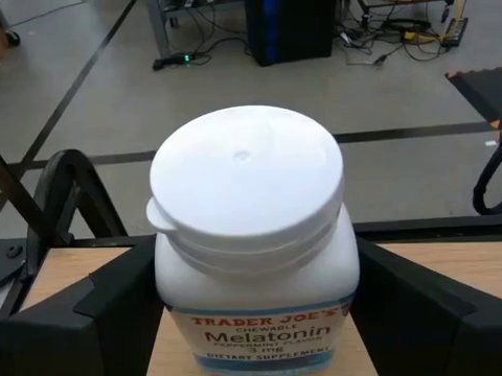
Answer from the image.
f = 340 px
Where does the white cap at <246, 175> sit laterally compared with the fingertips?
Answer: 0.004 m to the left
Determine whether the white bottle at <257, 256> is within 0.03 m of the end-effector fingertips.
[1] No [2] Yes
Answer: [1]
Work out how far the white cap at <246, 175> is from the camera's viewpoint.
[1] 0.029 m [2] 0.044 m [3] 0.068 m
Answer: [3]
